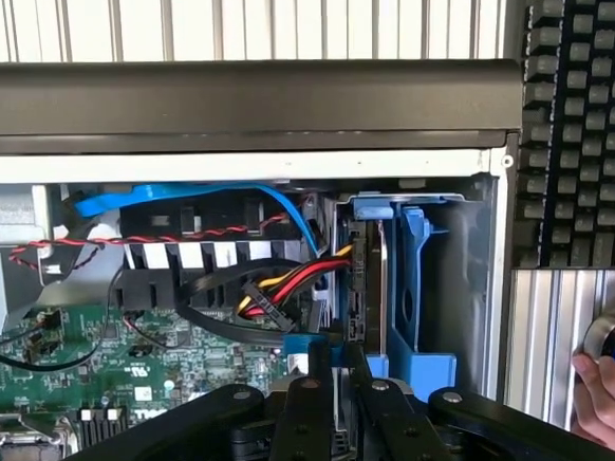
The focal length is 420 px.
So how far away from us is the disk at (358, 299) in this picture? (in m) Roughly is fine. 0.20
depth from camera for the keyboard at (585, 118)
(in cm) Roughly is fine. 31
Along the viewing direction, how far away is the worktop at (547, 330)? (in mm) 370
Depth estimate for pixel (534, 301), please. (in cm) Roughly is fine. 37
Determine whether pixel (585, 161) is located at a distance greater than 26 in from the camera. nope
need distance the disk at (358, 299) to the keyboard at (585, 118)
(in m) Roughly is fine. 0.24
